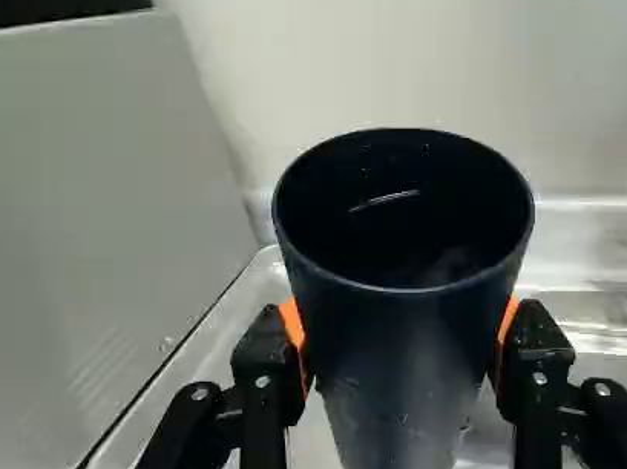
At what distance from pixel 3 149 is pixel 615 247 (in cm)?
56.3

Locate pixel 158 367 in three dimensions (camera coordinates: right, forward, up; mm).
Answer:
(-143, 398, -126)

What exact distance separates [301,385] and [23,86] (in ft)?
0.916

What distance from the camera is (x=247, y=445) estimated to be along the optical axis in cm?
11.2

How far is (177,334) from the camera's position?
0.417 meters

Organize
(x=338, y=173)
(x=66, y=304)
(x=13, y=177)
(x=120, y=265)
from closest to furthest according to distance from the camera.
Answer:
1. (x=338, y=173)
2. (x=13, y=177)
3. (x=66, y=304)
4. (x=120, y=265)

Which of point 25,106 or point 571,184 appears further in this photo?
point 571,184

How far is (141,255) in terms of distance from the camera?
37.5 centimetres

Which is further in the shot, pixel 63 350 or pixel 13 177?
pixel 63 350

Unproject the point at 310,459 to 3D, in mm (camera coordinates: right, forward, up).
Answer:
(-1, 311, -181)

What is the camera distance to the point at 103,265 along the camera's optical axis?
344mm

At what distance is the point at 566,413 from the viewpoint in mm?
104

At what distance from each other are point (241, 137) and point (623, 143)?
47.4 cm

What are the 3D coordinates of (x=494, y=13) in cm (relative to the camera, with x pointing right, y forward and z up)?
(17.7, 32.8, 22.2)

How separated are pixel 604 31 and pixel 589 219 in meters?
0.202

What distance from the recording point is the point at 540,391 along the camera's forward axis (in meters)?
0.106

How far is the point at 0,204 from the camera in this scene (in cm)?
28.0

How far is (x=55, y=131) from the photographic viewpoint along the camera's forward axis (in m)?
0.305

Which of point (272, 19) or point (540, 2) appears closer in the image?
point (540, 2)

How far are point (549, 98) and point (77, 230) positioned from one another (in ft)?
1.472

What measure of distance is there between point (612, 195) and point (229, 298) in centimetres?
47.4

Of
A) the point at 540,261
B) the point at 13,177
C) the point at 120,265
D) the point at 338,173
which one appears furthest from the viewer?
the point at 540,261

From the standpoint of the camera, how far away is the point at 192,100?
419mm
